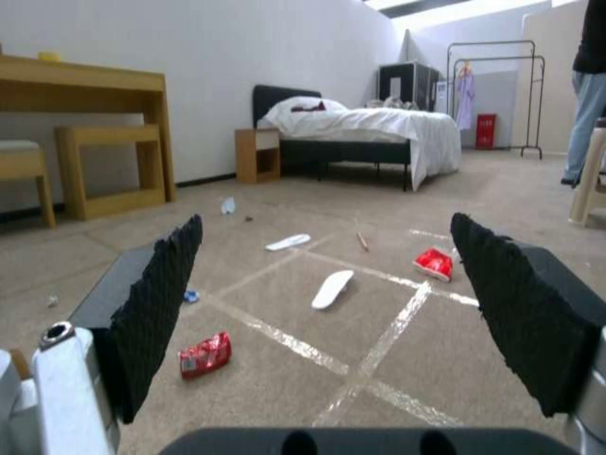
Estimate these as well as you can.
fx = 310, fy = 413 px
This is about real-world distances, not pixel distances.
Next, the distance between point (x=226, y=99) and point (x=292, y=139).
=> I'd say 2.7 feet.
Compared with point (x=226, y=99), is point (x=242, y=375) closer to the camera? Reply YES or NO.
=> YES
Which object, point (x=504, y=193) or point (x=212, y=359), has more distance to the camera?
=> The farther one is point (x=504, y=193).
Which is further off, point (x=292, y=139) or point (x=392, y=220)?
=> That's point (x=292, y=139).
camera to point (x=108, y=235) distance pls
=> Somewhere near 5.9 feet.
